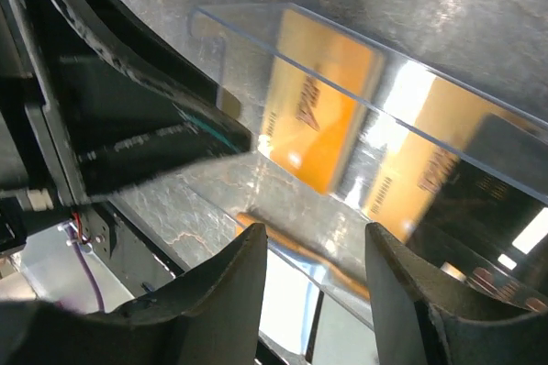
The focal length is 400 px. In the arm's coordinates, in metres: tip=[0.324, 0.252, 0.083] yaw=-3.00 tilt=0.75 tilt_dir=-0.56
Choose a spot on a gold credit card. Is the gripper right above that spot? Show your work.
Gold credit card: at (314, 116)
Going straight down, the gripper lands at: (401, 169)
Error right in the picture ≈ -0.055 m
Error up in the picture ≈ 0.019 m
Picture right, in the arm's axes = (cos(yaw), sin(yaw)) = (cos(-3.00), sin(-3.00)) = (-0.990, -0.141)
Picture up, in the arm's axes = (-sin(yaw), cos(yaw)) = (0.141, -0.990)
Move = error right × picture right + error up × picture up = -0.055 × (-0.990, -0.141) + 0.019 × (0.141, -0.990) = (0.057, -0.011) m
New position = tip + move = (0.324, 0.252) + (0.057, -0.011) = (0.381, 0.241) m
Length of the move = √(0.057² + (-0.011)²) = 0.058 m
Lined up (within 0.02 m)? 0.058 ≥ 0.02, so no
